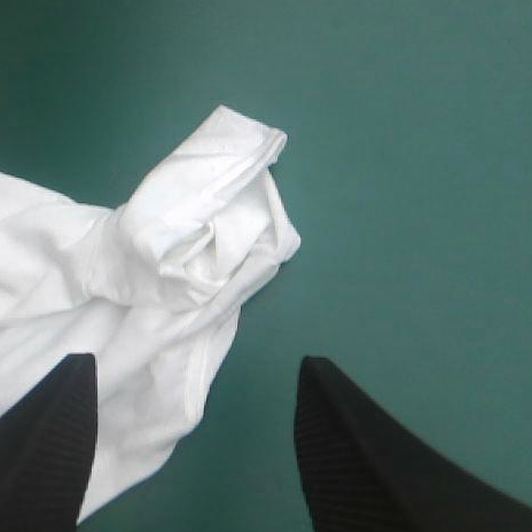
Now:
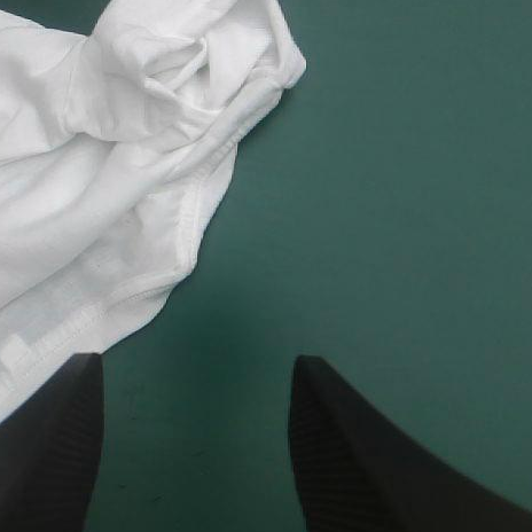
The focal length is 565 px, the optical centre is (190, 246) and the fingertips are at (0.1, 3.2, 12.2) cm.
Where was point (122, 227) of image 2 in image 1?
[135, 379]
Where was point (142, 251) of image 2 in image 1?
[153, 404]
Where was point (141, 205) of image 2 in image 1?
[154, 363]
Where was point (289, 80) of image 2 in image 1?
[286, 256]
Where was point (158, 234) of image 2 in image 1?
[168, 389]
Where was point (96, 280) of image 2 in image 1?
[111, 428]
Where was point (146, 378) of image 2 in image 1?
[156, 521]
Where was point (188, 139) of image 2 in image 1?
[196, 304]
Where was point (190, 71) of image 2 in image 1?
[199, 248]
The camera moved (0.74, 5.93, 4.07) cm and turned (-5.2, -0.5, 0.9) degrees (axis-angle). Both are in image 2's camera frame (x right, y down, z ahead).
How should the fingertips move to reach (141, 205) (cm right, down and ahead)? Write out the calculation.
In image 1: (154, 363)
Lens distortion: small
With the camera's turn undone = (154, 363) rotated by (5.2, 0.5, -0.9) degrees = (161, 311)
Parallax in y = 311 - 205 = 106 px
Pixels from centre = 311 - 246 = 65 px
Depth = (focal length * move down - pixels from centre * move ahead) / parallax = (565 * 5.93 - 65 * 4.07) / 106 = (3350.45 - 264.55) / 106 = 3085.9 / 106 = 29.1 cm
Right of the camera = (x - centre x) * depth / focal length = (141 - 190) * 29.1 / 565 = -2.5 cm
Down from the camera = (y - centre y) * depth / focal length = (205 - 246) * 29.1 / 565 = -2.1 cm
From the fingertips = (right, down, depth) - fingertips = (-2.5, -2.1, 29.1) - (0.1, 3.2, 12.2) = (-2.6, -5.3, 16.9) cm
Between the fingers? no
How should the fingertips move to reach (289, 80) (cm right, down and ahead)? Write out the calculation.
In image 1: (286, 256)
Lens distortion: small
With the camera's turn undone = (286, 256) rotated by (5.2, 0.5, -0.9) degrees = (291, 203)
Parallax in y = 203 - 80 = 123 px
Pixels from centre = 203 - 246 = -43 px
Depth = (focal length * move down - pixels from centre * move ahead) / parallax = (565 * 5.93 - (-43) * 4.07) / 123 = (3350.45 - (-175.01)) / 123 = 3525.46 / 123 = 28.7 cm
Right of the camera = (x - centre x) * depth / focal length = (289 - 190) * 28.7 / 565 = 5.0 cm
Down from the camera = (y - centre y) * depth / focal length = (80 - 246) * 28.7 / 565 = -8.4 cm
From the fingertips = (right, down, depth) - fingertips = (5.0, -8.4, 28.7) - (0.1, 3.2, 12.2) = (4.9, -11.6, 16.5) cm
Between the fingers? no
